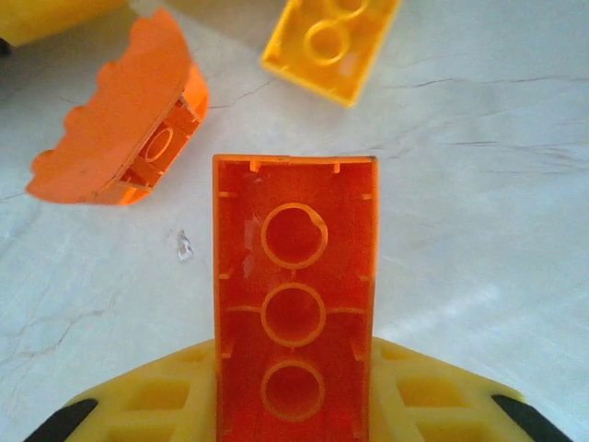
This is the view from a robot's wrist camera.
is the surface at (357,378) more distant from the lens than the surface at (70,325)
no
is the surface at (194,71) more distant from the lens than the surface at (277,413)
yes
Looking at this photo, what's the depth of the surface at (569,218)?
roughly 137 mm
